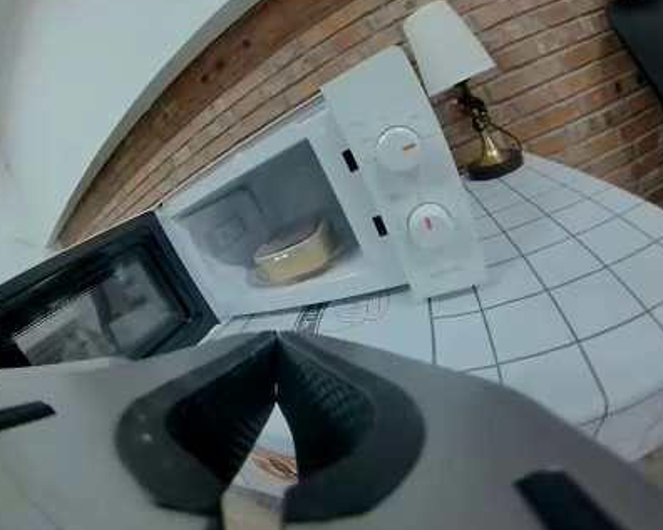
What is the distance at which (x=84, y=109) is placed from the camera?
0.610 meters

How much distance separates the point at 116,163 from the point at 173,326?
1.112m

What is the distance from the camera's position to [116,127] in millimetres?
647

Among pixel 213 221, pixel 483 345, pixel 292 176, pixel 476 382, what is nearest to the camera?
pixel 476 382

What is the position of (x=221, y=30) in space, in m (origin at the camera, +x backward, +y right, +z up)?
(-0.489, -0.289, 0.675)

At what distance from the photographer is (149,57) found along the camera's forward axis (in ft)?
1.574

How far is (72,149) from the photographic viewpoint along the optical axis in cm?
74.1

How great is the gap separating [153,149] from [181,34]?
0.535 meters

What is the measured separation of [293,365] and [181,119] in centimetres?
98.7

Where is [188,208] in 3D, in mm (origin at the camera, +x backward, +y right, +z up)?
(-350, -225, 85)

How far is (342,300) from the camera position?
384 mm

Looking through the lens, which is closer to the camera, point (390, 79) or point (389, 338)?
point (390, 79)

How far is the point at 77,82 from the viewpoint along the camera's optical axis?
543 mm

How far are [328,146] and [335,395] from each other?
0.239 meters

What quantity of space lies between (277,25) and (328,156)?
2.028 ft

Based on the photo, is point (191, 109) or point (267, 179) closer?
point (267, 179)

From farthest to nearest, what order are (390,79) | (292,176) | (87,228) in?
1. (87,228)
2. (292,176)
3. (390,79)

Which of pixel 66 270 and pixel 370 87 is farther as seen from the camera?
pixel 66 270

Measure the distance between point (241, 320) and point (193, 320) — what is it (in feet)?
0.293

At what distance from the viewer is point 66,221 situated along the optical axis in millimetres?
1329

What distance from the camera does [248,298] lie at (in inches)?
16.04

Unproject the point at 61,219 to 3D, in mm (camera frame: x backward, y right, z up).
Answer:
(-1131, -1861, 223)

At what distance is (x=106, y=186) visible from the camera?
992 millimetres
